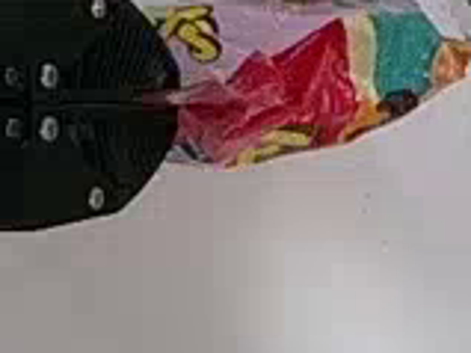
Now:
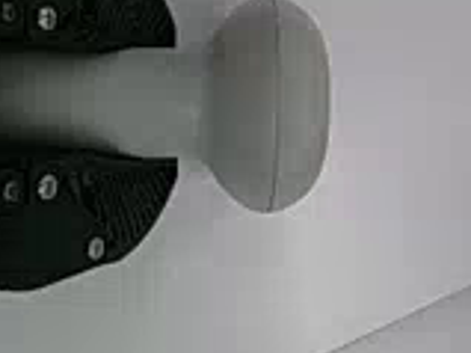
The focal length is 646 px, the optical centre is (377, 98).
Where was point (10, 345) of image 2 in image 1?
out of view
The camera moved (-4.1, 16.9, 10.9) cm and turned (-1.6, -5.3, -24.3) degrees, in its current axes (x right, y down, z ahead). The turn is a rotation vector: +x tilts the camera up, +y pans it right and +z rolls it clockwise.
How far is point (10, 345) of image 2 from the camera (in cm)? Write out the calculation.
In image 1: out of view, so can't triangulate
Depth: about 20.9 cm
